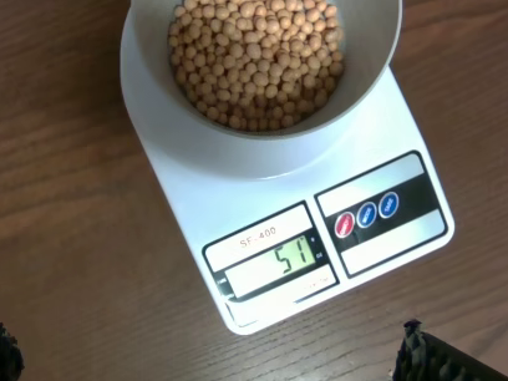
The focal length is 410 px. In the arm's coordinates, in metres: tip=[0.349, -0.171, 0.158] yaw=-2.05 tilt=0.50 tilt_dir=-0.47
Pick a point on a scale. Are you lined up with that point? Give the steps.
Scale: at (296, 234)
Going straight down, the gripper lands at: (210, 280)
Offset right in the picture ≈ 0.051 m
Offset up in the picture ≈ 0.028 m
Picture right, in the arm's axes = (cos(yaw), sin(yaw)) = (cos(-2.05), sin(-2.05)) = (-0.461, -0.887)
Picture up, in the arm's axes = (-sin(yaw), cos(yaw)) = (0.887, -0.461)
Move = offset right · picture right + offset up · picture up = 0.051 · (-0.461, -0.887) + 0.028 · (0.887, -0.461) = (0.001, -0.058) m
Target = tip + move = (0.349, -0.171) + (0.001, -0.058) = (0.350, -0.229) m
Distance to move = √(0.001² + (-0.058)²) = 0.058 m
Lined up (within 0.02 m)? 0.058 ≥ 0.02, so no
